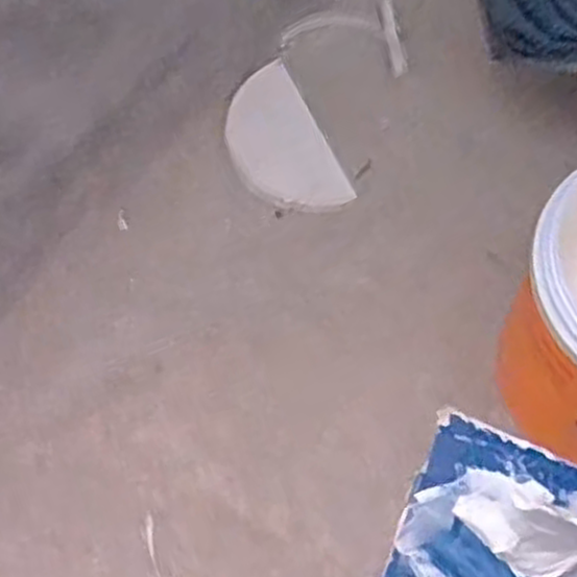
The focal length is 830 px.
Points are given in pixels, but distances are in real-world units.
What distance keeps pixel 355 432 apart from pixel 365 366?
1.94 inches

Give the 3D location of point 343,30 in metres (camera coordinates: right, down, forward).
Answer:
(0.046, -0.211, 0.692)

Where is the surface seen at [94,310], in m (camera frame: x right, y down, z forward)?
(-0.140, 0.016, 0.597)

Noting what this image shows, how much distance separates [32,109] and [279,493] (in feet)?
0.930

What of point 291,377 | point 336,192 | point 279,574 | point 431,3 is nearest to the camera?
point 279,574

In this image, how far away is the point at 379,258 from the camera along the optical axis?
0.614m

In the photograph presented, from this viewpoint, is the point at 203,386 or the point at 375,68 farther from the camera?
the point at 375,68

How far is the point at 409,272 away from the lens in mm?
605

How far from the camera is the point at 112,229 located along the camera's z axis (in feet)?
2.049

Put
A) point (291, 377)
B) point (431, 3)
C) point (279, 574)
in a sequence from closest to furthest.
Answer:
point (279, 574)
point (291, 377)
point (431, 3)

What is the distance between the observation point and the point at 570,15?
510 mm

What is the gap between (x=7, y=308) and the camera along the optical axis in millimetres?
577

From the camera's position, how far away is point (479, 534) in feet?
1.069

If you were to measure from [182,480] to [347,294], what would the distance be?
177mm

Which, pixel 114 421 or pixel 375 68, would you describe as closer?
pixel 114 421

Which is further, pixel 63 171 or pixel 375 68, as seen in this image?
pixel 375 68

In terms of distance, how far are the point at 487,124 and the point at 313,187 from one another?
5.52 inches

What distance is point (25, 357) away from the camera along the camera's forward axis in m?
0.573

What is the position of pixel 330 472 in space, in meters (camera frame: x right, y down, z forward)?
(0.028, 0.121, 0.538)

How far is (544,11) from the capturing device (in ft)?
1.719

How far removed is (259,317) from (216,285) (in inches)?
1.65

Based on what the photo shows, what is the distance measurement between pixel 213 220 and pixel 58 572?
0.897ft

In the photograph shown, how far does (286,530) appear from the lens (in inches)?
20.64
